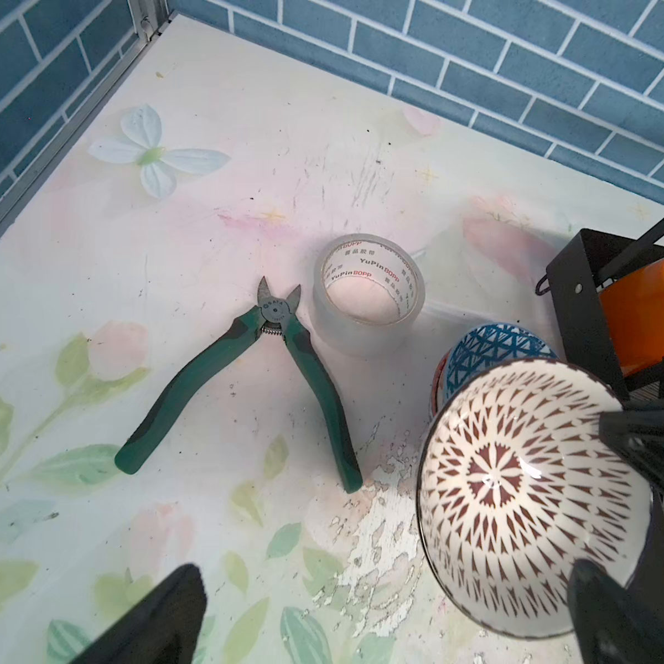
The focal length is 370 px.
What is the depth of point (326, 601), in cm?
24.8
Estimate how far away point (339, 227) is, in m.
0.38
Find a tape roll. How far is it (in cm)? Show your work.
Position in the image: (357, 257)
Opposite edges: (361, 356), (376, 236)
Span in the image = √((376 - 361)² + (356 - 236)²) = 121 px
Actual span ≈ 10.0 cm
Distance = focal length × actual span / span in the image = 370 × 10.0 / 121 = 30.6 cm
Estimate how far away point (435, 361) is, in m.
0.34
